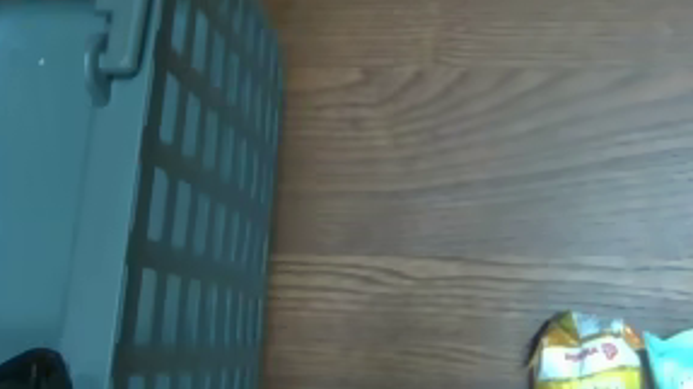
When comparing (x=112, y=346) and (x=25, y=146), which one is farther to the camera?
(x=25, y=146)

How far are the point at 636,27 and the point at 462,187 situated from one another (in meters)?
0.155

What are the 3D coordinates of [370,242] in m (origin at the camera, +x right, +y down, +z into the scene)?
(0.017, 0.029, 0.497)

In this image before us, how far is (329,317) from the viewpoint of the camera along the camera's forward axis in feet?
1.623

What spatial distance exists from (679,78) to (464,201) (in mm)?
159

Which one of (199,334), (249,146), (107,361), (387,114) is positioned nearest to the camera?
(107,361)

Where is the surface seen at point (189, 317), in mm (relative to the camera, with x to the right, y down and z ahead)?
(-62, 49, 339)

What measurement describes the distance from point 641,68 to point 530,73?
0.072m

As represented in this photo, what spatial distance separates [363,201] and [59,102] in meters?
0.206

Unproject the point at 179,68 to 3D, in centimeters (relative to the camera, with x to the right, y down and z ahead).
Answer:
(-6.2, -4.8, 30.8)

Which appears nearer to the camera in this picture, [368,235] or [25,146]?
[368,235]

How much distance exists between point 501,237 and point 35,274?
0.924 feet

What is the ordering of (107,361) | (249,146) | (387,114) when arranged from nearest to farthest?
(107,361)
(249,146)
(387,114)

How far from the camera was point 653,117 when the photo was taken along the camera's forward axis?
0.471m

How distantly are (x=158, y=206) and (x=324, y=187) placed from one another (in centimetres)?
22.4

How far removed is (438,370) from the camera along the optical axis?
474mm

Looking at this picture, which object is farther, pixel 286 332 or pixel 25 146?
pixel 25 146

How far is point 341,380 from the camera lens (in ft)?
1.595

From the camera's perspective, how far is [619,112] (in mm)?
476

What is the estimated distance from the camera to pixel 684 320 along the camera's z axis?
17.54 inches

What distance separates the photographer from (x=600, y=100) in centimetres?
48.1

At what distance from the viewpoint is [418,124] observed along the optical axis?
50.4 centimetres

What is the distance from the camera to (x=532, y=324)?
18.35 inches
